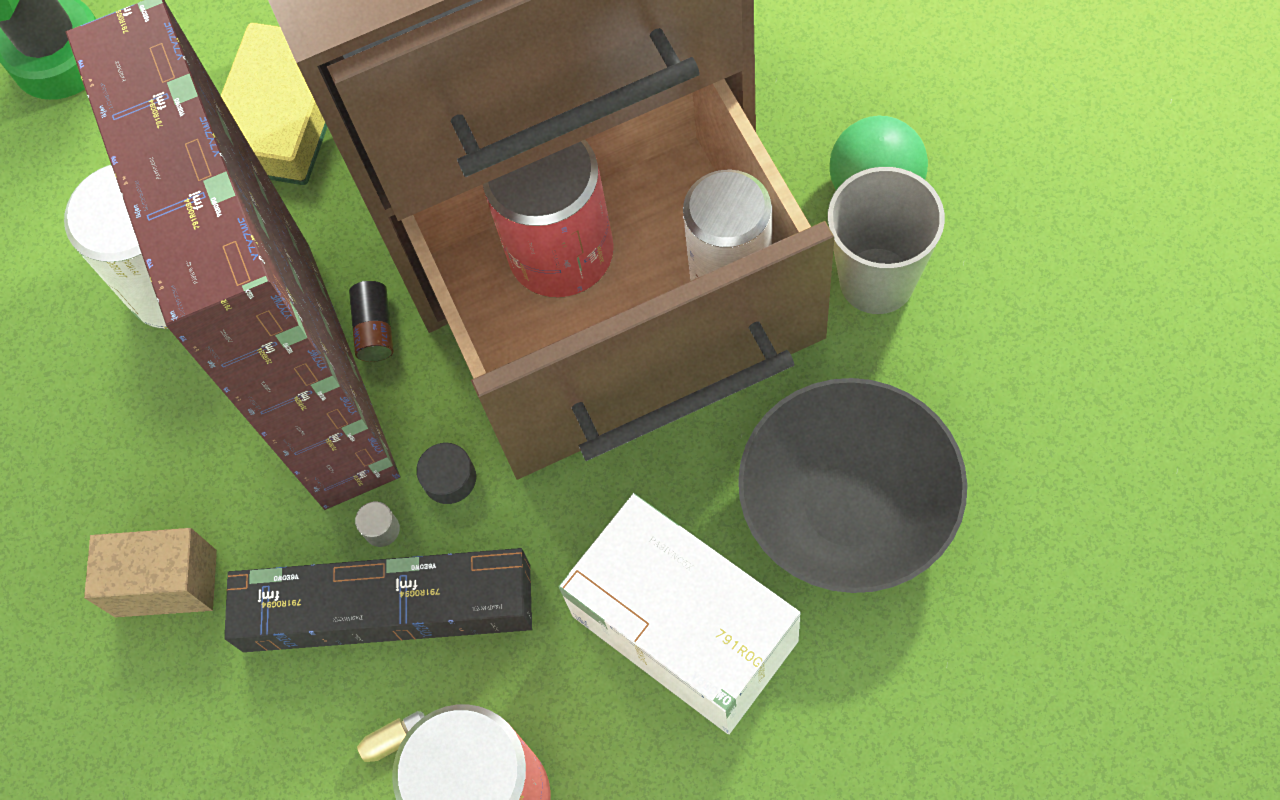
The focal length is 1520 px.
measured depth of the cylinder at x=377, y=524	38.6 in
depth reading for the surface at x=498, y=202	37.4 in
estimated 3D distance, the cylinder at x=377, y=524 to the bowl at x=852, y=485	12.1 in
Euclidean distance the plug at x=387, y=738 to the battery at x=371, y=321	11.1 in
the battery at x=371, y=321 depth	40.7 in
